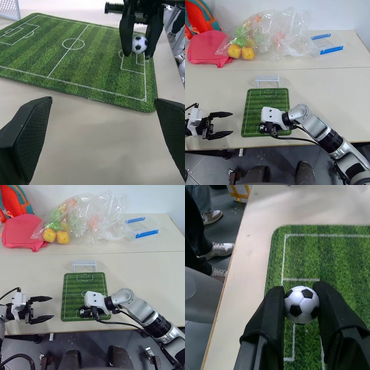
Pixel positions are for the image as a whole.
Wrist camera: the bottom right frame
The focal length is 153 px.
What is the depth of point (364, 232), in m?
0.148
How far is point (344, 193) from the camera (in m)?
0.183
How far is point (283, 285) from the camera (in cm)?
12.7
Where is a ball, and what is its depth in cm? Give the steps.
Location: (301, 304)
Edges: (301, 285), (301, 324)
Size in the image = 324 - 285 = 39 px
Physical size ≈ 2.2 cm
Depth = focal length × physical size / size in the image = 153 × 2.2 / 39 = 8.6 cm
